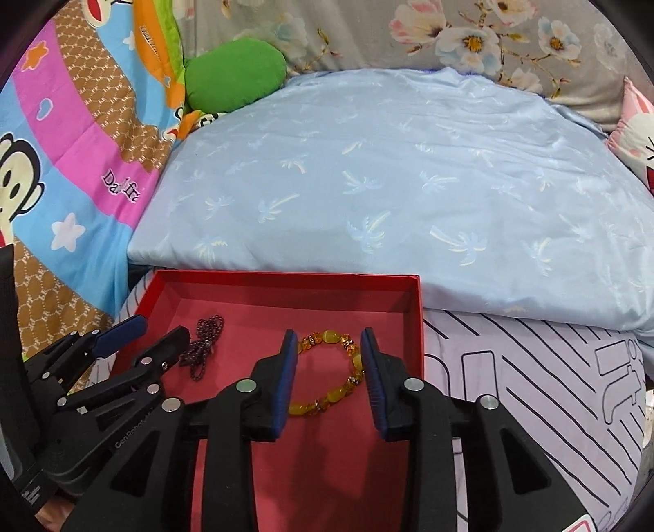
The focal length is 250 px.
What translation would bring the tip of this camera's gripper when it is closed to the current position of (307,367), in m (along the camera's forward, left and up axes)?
(0.054, 0.017, -0.034)

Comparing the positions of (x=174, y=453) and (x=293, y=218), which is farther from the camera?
(x=293, y=218)

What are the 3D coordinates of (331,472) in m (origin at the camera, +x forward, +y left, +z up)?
(0.132, -0.002, -0.132)

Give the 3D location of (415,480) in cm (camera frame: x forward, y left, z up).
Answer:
(4.0, -1.9, -4.6)

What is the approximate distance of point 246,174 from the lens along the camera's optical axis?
307 millimetres

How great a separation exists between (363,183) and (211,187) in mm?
205

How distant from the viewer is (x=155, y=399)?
0.083 m

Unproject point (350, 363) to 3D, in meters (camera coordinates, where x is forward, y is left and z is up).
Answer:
(0.180, -0.016, -0.065)

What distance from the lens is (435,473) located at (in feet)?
0.131

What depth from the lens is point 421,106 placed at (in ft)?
1.317

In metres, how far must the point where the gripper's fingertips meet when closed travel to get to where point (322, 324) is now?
0.073

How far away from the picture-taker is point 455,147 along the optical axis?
0.283 m

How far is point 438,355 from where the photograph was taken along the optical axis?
0.171 m

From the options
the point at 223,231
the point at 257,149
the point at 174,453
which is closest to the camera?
the point at 174,453

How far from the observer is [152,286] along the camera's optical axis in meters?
0.205

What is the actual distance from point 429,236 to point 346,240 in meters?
0.071

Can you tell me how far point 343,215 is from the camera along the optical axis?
0.229 meters

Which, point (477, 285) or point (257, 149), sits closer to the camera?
point (477, 285)

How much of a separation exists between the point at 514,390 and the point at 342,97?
621mm

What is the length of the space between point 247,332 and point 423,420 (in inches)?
7.10

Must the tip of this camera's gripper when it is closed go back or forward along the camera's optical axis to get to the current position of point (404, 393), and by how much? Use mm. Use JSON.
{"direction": "back", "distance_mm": 58}

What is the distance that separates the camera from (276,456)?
14.3 cm

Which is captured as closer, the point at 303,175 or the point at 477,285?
the point at 477,285

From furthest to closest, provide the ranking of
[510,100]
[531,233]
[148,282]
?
[510,100] → [148,282] → [531,233]

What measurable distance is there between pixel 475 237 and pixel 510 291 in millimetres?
58

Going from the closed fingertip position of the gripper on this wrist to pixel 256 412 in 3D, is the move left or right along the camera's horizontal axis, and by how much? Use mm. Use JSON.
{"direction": "left", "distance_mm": 24}

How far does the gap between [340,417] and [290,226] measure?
16.8 cm
